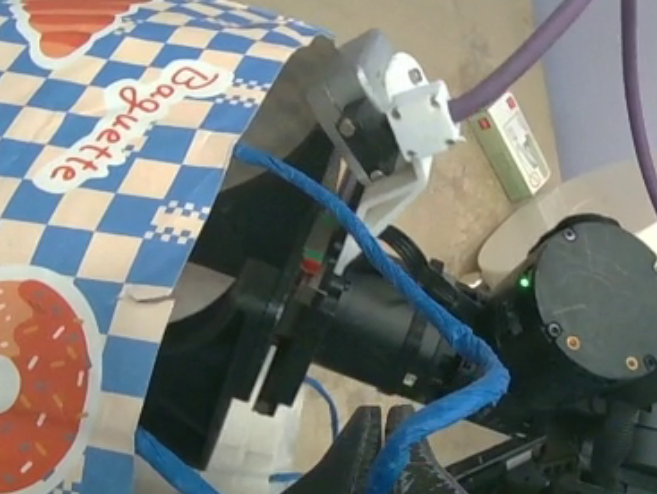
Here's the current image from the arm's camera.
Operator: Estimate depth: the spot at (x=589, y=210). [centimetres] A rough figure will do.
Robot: 63
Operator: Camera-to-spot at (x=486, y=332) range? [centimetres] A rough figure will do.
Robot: 25
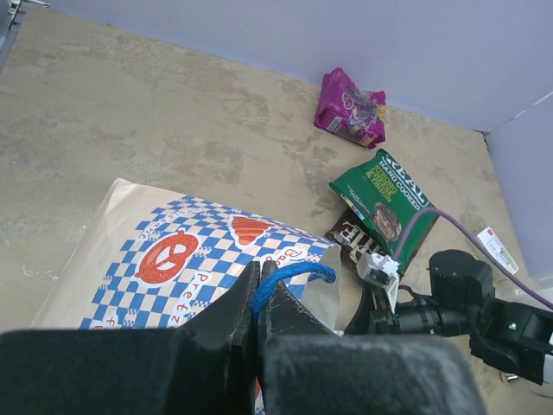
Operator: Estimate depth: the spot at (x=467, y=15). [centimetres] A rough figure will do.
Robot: 65
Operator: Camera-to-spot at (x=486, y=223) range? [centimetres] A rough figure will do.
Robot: 81
